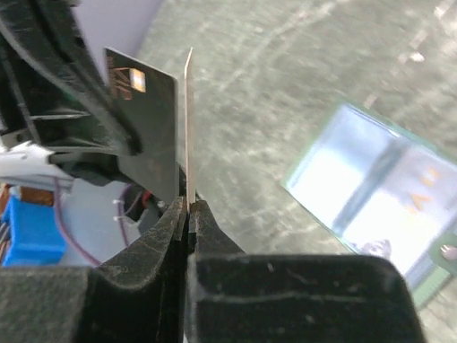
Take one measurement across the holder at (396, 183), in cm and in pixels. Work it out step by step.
Real span ~ 13.2 cm
Edges: (319, 135), (441, 234)
Span in pixels = sqrt((441 - 319)**2 + (234 - 135)**2) = 157 px
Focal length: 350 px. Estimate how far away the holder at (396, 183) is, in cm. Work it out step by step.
Distance = focal length * real span / span in pixels = 350 * 13.2 / 157 = 29.4 cm
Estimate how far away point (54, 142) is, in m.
0.238
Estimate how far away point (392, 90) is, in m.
0.293
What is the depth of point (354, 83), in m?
0.323
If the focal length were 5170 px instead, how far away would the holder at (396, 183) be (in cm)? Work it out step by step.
Distance = focal length * real span / span in pixels = 5170 * 13.2 / 157 = 434.7 cm
